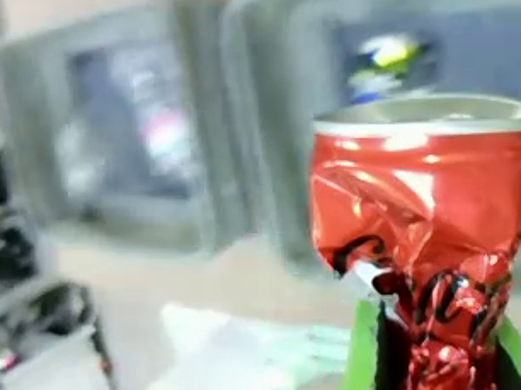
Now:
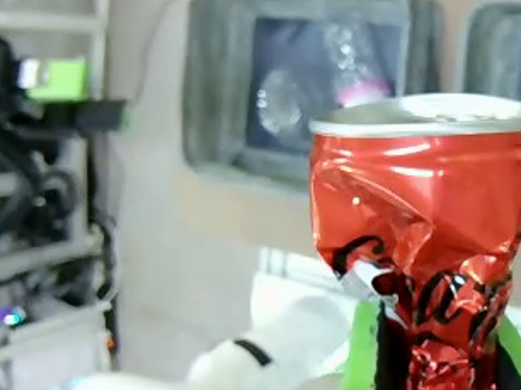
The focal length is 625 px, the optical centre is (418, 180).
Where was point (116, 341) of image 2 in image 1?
[109, 361]
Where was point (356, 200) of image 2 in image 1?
moved
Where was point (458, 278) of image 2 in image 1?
moved
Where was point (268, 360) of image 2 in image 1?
out of view
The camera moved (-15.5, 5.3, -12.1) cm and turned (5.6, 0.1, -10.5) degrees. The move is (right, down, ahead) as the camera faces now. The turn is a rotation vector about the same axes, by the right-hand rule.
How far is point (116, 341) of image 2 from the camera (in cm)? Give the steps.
Same point in image 1: (109, 361)
Lens distortion: too large to triangulate
Estimated depth ~ 230.9 cm
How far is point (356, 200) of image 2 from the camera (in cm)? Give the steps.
Same point in image 1: it moved, so can't triangulate
Estimated depth ~ 12.8 cm
